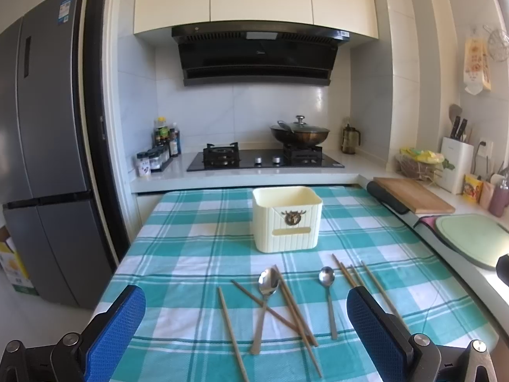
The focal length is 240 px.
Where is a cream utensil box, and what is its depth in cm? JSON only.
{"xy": [286, 214], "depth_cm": 53.9}
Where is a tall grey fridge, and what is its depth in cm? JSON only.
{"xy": [40, 170], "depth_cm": 82.8}
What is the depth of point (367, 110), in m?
1.18
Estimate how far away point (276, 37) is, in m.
0.97
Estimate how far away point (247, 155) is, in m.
1.30
